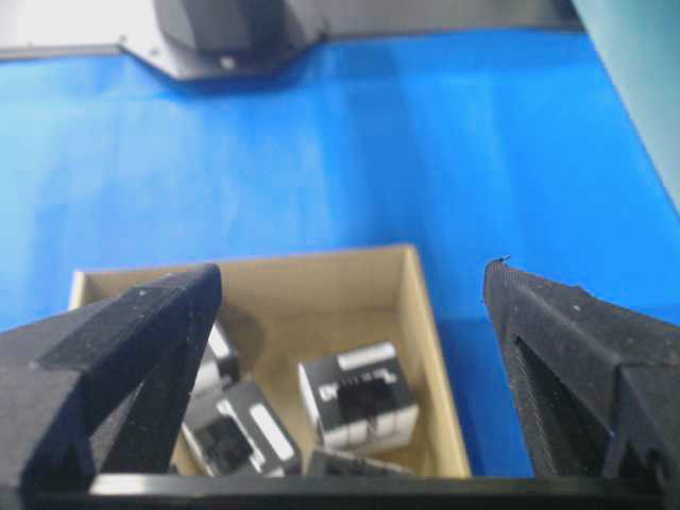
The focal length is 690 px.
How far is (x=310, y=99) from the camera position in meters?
0.641

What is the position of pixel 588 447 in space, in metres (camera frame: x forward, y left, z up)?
(0.122, -0.045, -0.032)

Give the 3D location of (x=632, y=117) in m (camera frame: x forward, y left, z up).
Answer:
(0.642, -0.276, 0.137)

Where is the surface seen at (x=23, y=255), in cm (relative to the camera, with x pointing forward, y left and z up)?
(52.1, 23.5, 0.7)

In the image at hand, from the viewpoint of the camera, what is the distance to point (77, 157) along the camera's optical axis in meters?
0.585

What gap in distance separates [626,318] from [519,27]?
679 mm

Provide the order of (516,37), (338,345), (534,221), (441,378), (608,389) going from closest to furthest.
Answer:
1. (608,389)
2. (441,378)
3. (338,345)
4. (534,221)
5. (516,37)

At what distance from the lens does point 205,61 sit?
2.121 feet

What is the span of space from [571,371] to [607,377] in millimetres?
14

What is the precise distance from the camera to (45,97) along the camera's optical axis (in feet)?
2.061

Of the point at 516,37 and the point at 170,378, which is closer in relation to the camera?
the point at 170,378

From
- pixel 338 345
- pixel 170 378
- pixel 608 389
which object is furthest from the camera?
pixel 338 345

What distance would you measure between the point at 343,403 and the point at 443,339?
0.119m

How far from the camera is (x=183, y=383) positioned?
14.0 cm

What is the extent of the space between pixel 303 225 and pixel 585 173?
0.251m

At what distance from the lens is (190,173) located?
0.579 metres

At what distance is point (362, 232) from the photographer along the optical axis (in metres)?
0.548

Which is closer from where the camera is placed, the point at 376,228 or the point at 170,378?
the point at 170,378

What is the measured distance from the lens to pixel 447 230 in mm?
553

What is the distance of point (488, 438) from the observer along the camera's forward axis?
44.8 cm

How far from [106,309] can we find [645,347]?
0.083m

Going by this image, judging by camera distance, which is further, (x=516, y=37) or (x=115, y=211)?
(x=516, y=37)

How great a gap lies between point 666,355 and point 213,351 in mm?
348
